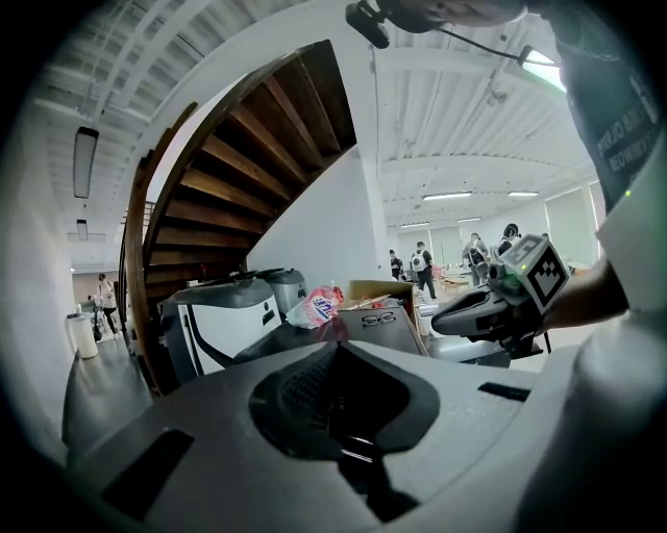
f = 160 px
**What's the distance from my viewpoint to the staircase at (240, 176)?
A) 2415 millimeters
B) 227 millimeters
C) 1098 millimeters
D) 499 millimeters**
C

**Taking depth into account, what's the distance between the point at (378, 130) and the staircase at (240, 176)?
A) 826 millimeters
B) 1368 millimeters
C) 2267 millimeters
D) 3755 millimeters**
B

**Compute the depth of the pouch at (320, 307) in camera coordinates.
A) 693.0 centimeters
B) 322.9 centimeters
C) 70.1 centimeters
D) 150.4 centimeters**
C

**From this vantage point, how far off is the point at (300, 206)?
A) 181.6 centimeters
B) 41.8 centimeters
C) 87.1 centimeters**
A

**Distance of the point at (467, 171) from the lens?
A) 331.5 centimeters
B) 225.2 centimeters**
B

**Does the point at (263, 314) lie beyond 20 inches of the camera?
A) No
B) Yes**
B

